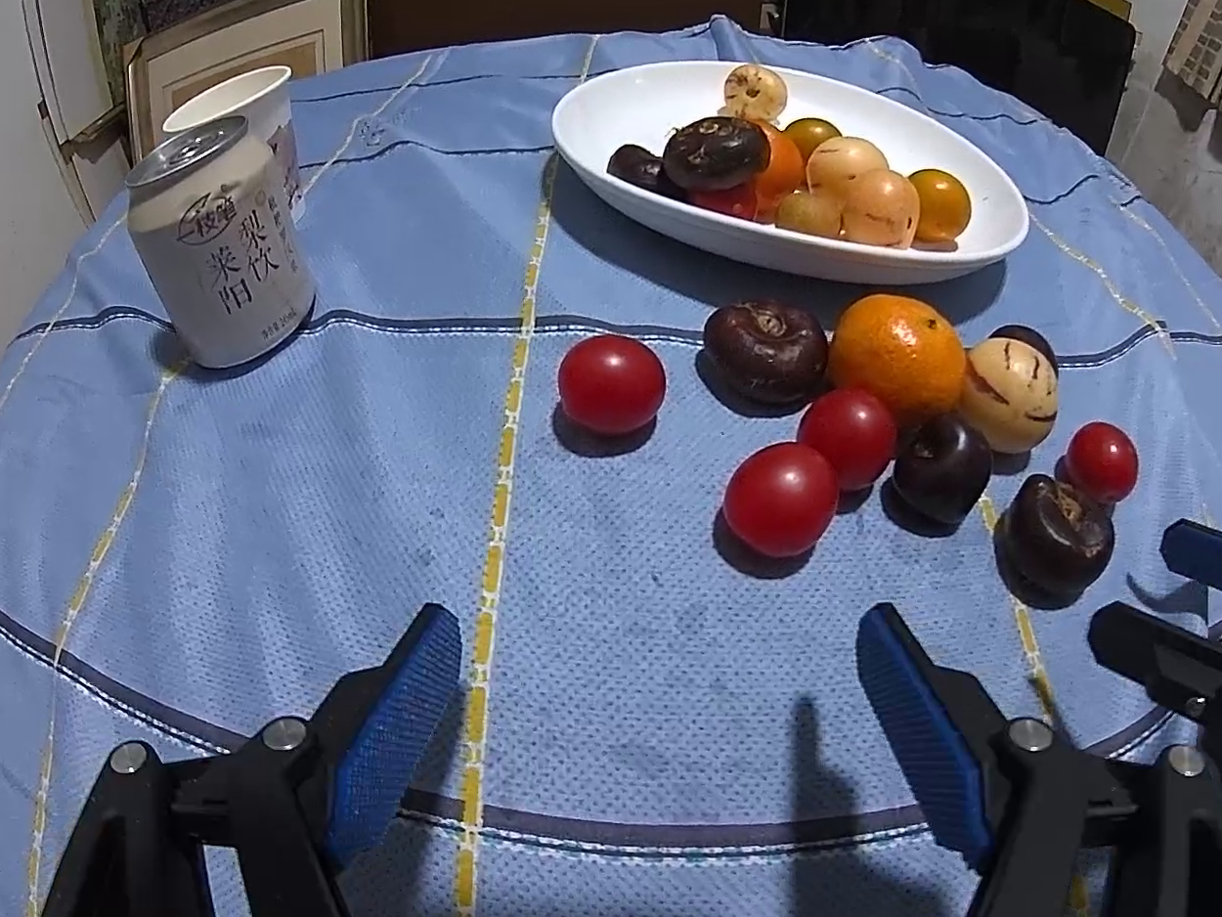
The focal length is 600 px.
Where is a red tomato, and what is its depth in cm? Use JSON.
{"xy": [782, 495], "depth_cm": 15.1}
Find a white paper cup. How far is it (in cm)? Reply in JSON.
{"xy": [261, 93], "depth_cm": 19.5}
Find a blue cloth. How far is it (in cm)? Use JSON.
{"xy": [712, 883], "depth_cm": 11.2}
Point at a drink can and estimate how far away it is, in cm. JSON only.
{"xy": [212, 230], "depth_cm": 15.4}
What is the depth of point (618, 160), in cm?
23.9
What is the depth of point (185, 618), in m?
0.136
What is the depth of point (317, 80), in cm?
44.4
